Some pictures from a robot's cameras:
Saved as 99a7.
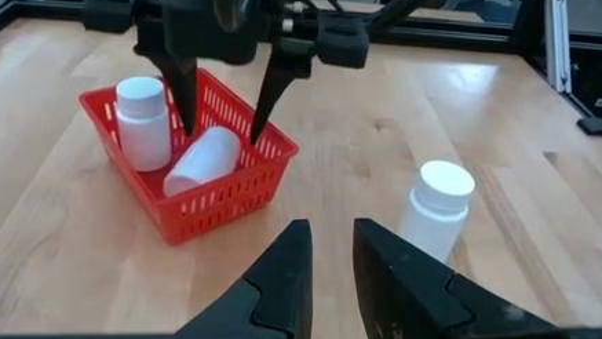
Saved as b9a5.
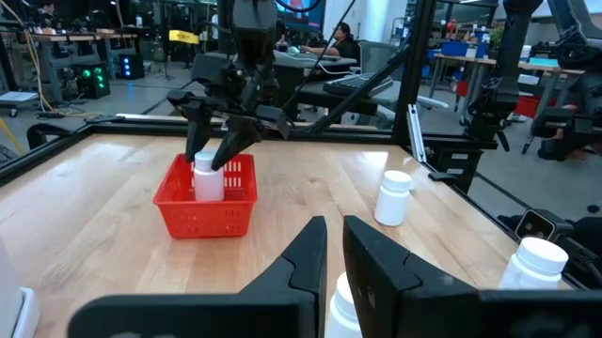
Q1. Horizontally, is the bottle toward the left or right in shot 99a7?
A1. right

